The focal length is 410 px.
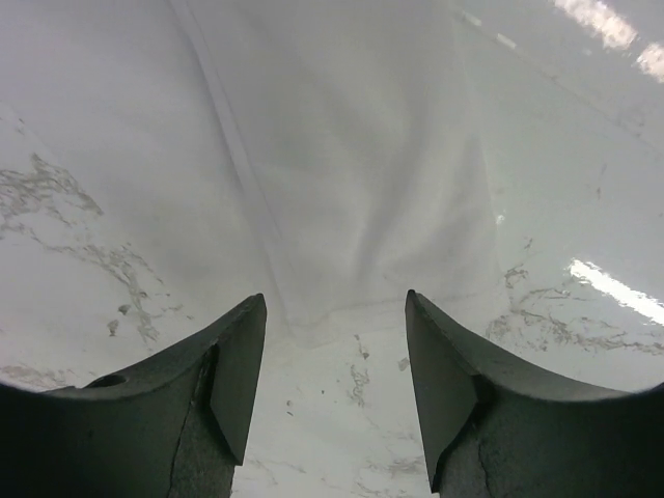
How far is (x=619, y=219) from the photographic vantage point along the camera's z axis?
7.51 inches

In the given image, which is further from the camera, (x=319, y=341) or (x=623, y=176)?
(x=319, y=341)

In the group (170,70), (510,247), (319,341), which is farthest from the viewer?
(319,341)

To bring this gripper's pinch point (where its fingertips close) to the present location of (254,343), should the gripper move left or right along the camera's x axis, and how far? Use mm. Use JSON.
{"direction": "left", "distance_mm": 25}

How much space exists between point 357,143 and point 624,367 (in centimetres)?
20.7

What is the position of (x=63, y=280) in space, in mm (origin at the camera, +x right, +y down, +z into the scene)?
(-162, 18, 238)

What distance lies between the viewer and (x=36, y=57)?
0.174m

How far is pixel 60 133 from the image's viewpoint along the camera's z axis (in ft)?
0.625

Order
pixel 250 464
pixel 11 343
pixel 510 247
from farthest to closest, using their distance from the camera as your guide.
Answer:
pixel 250 464 > pixel 11 343 > pixel 510 247

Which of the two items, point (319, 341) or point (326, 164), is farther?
point (319, 341)

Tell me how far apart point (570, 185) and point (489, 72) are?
0.214 ft

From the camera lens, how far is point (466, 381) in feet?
0.258

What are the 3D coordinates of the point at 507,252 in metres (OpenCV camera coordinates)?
(0.086, 0.001, 0.205)

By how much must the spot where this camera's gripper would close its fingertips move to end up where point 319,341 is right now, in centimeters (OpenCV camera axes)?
(-1.0, 3.7, 9.8)

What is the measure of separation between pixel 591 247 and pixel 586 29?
0.100 metres

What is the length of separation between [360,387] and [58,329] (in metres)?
0.199

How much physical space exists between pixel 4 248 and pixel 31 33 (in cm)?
12.4

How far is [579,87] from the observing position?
0.533 feet

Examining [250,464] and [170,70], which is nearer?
[170,70]

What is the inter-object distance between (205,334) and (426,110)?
128 mm

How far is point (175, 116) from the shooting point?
0.597 ft

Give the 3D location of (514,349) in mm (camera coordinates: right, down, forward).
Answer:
(104, 58, 238)

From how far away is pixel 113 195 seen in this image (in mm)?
206

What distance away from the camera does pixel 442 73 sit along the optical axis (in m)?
0.164

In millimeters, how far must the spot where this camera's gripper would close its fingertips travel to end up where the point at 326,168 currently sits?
69

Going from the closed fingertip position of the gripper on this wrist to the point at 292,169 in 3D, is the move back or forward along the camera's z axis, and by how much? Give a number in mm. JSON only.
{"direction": "forward", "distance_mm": 41}

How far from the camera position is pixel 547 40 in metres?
0.155
